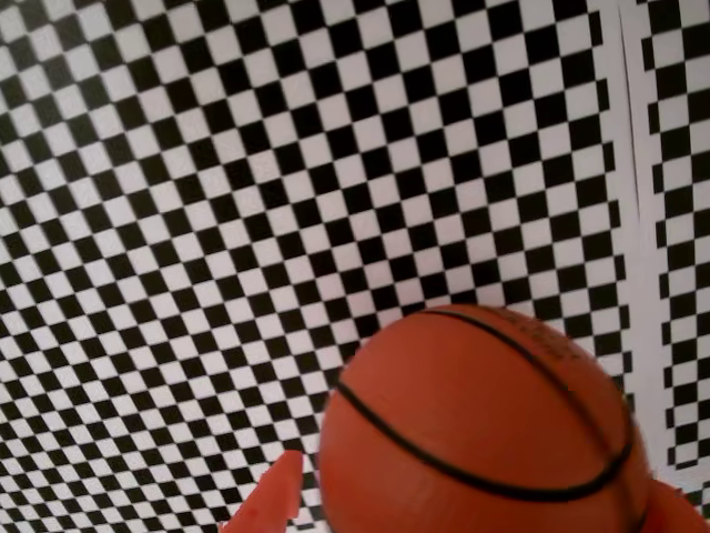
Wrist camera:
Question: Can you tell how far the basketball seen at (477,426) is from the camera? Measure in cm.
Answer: 6.1 cm from the camera.

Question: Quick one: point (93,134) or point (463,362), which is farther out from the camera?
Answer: Point (93,134).

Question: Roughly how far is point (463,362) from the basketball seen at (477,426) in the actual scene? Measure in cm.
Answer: About 1.1 cm.

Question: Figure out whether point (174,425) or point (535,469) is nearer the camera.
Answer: Looks like point (535,469).

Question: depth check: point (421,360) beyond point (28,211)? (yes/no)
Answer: No

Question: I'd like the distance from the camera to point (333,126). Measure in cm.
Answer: 9.5 cm from the camera.

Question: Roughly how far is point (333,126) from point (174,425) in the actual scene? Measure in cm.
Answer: About 10.5 cm.

